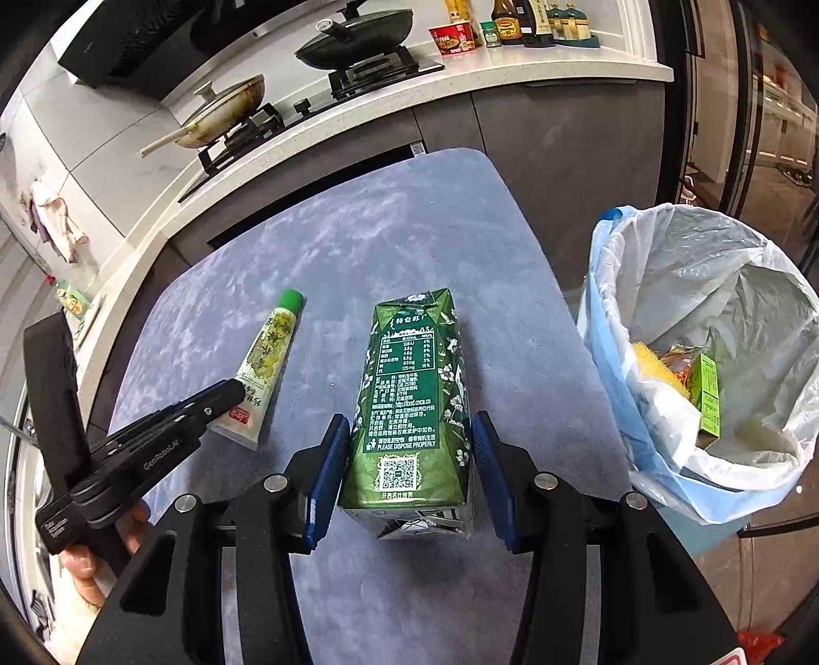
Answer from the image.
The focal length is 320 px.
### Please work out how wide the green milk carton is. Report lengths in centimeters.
4.6 cm

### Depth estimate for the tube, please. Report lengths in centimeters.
23.4 cm

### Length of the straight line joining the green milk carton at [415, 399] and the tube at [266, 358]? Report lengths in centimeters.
16.1 cm

